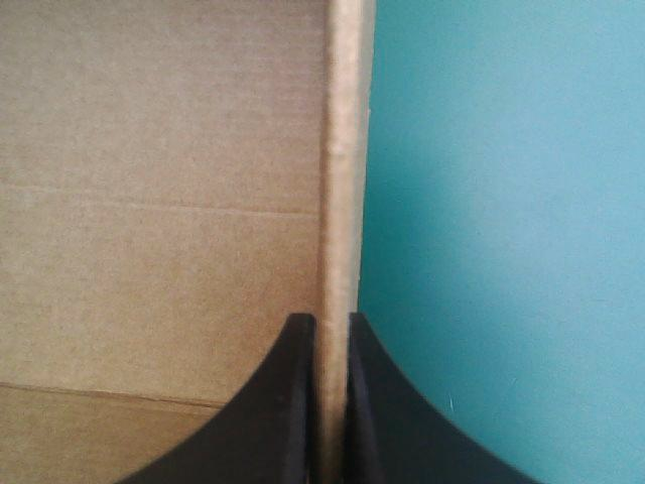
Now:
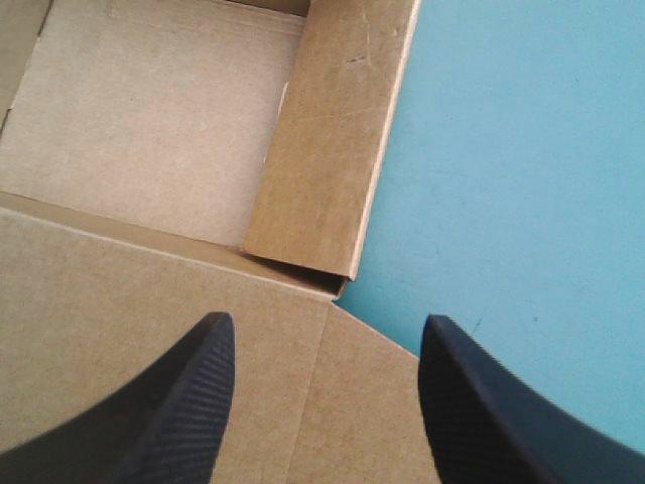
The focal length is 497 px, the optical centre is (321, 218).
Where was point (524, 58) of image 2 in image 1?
[590, 157]
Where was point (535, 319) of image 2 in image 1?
out of view
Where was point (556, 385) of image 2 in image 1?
out of view
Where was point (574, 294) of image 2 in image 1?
out of view
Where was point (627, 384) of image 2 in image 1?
out of view
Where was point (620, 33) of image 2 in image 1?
out of view
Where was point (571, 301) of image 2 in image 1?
out of view
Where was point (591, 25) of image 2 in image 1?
out of view
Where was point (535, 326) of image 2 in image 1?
out of view
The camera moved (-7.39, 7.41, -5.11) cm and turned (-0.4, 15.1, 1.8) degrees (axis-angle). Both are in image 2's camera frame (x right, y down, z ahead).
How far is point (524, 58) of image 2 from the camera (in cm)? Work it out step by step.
Same point in image 1: (590, 157)
Lens distortion: small
Corrected for the turn = (590, 157) rotated by (0.4, -15.1, -1.8) degrees = (437, 154)
Shift in y = 154 − 58 = 96 px
Pixels from centre = 154 − 218 = -64 px
Depth = (focal length × move down − pixels from centre × move ahead) / shift = (497 × 7.41 − (-64) × (-5.11)) / 96 = (3682.77 − 327.04) / 96 = 3355.73 / 96 = 35.0 cm
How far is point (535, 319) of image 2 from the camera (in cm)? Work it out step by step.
Same point in image 1: out of view, so can't triangulate
Depth by eye ≈ 33.3 cm
